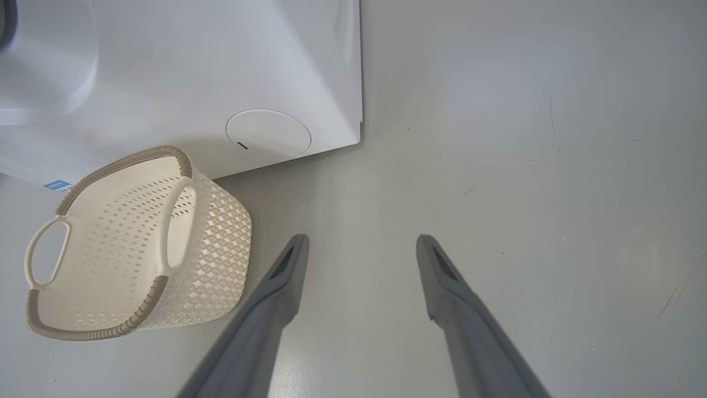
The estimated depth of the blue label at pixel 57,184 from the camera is 44.4 cm.
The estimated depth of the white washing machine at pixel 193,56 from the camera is 23.9 cm.
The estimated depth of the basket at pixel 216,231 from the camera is 32.5 cm.
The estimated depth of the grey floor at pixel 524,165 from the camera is 30.0 cm.
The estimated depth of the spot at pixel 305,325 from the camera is 33.0 cm.
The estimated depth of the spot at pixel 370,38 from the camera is 46.6 cm.
